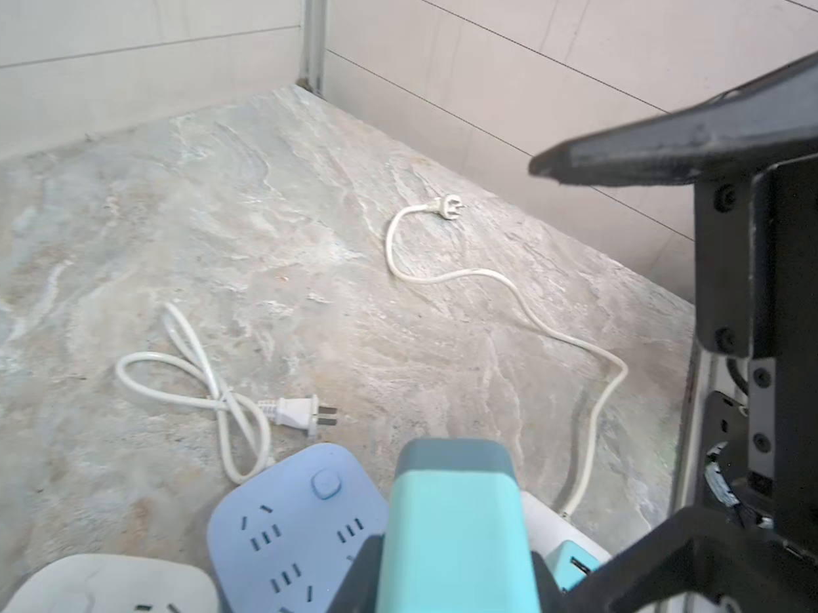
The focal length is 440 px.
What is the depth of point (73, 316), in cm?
35.9
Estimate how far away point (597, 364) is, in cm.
46.7
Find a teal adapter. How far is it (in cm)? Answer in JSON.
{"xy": [456, 600], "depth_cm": 6.8}
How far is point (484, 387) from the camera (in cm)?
41.1
